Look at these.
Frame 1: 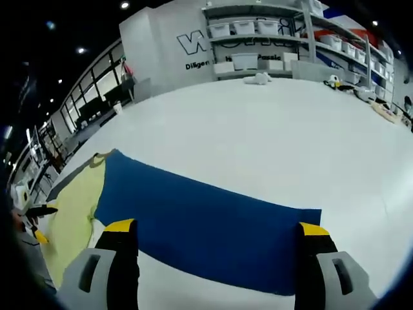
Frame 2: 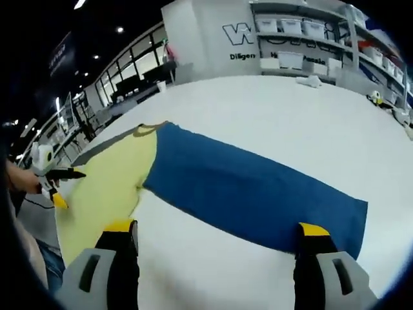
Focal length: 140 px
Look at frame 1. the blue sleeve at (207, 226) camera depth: 5 inches
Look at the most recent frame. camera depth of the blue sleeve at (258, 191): 6 inches
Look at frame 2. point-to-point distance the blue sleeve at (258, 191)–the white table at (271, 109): 10 inches
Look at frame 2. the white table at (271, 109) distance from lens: 12 inches
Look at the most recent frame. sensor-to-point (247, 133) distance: 10 inches
